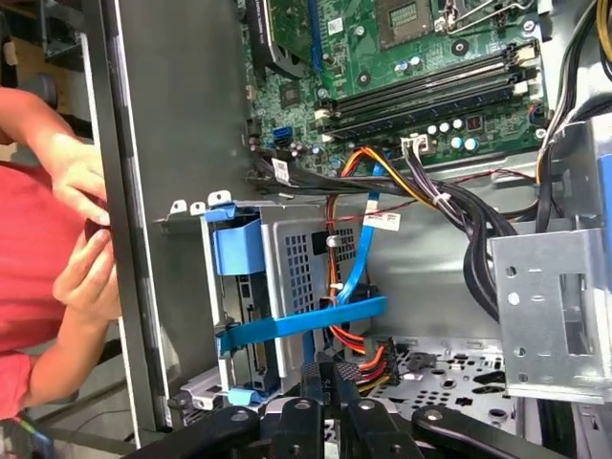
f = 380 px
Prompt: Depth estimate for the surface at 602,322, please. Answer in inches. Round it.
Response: 5 in

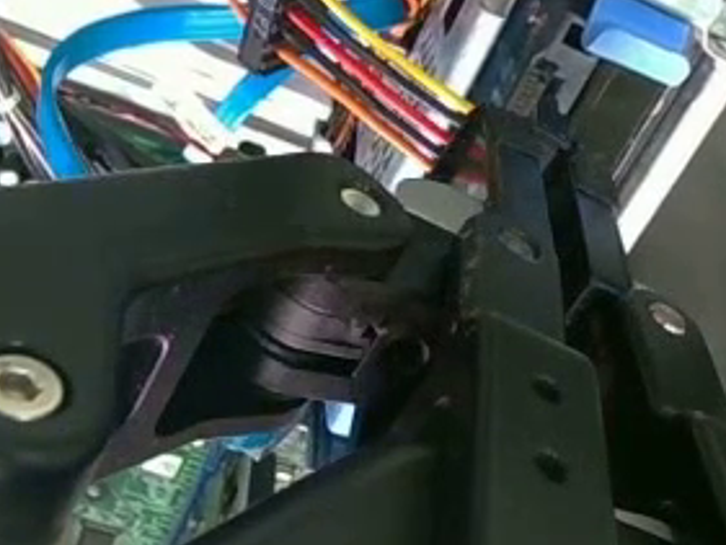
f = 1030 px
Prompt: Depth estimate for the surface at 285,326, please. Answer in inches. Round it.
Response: 4 in

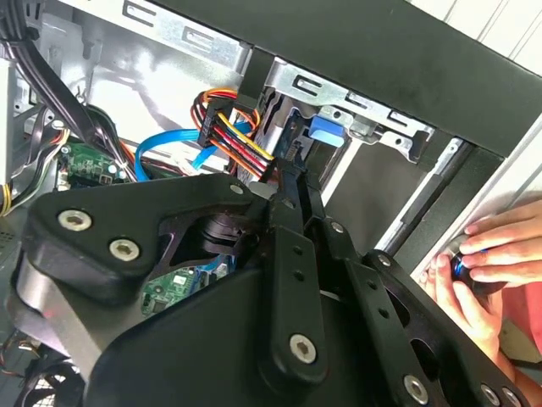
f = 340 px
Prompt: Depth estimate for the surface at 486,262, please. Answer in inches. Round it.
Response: 15 in

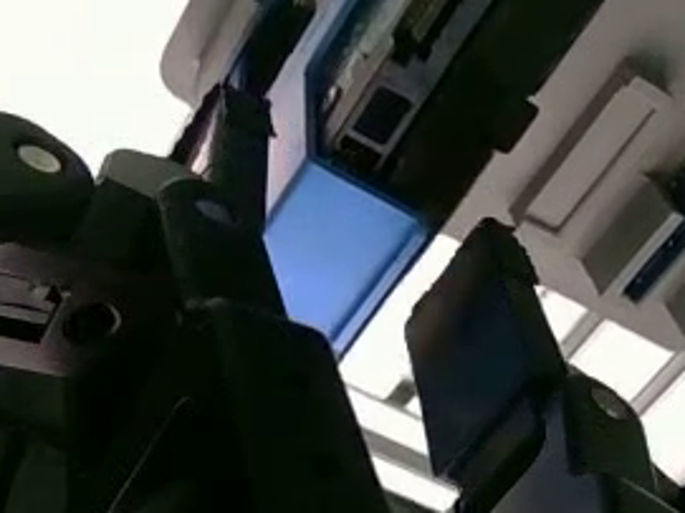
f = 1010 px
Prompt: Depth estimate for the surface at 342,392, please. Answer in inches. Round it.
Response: 4 in

